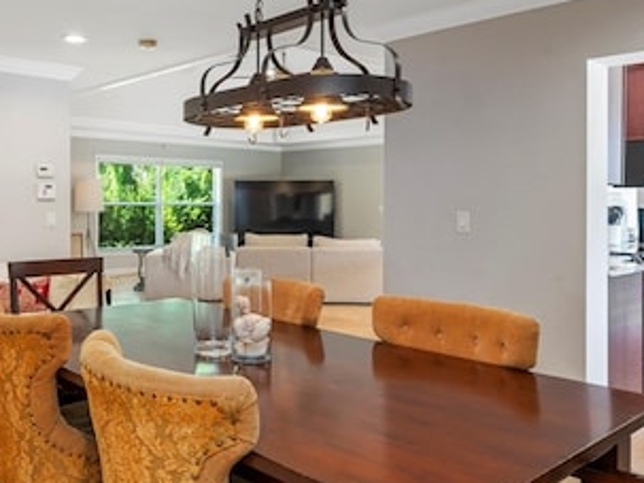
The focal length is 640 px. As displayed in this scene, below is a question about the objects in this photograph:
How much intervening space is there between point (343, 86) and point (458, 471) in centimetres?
100

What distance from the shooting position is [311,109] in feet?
7.18

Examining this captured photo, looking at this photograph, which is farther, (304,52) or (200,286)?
(304,52)

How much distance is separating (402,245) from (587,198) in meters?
1.14

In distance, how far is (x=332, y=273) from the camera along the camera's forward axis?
7.98 metres

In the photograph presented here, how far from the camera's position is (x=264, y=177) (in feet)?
37.2

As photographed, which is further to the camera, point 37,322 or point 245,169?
point 245,169

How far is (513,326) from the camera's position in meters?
2.21

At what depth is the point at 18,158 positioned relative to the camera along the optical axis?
16.0ft

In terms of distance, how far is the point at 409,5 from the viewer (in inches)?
153

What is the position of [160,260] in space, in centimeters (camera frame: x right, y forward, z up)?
(-183, 705, -21)

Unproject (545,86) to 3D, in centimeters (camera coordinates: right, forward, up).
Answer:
(118, 373, 86)

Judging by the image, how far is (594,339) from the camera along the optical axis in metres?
3.74

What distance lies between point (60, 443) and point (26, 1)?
2.63 m

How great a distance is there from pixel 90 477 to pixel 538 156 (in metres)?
2.88

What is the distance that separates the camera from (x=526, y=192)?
12.6ft

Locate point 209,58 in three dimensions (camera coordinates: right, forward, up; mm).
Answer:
(-917, 5017, 1477)

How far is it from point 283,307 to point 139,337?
699 millimetres

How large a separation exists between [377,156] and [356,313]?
12.4 ft

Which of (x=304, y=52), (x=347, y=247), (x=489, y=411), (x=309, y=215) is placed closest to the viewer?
(x=489, y=411)

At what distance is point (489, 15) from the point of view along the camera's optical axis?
3884 mm

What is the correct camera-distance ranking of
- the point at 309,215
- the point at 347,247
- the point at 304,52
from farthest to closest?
the point at 309,215, the point at 347,247, the point at 304,52
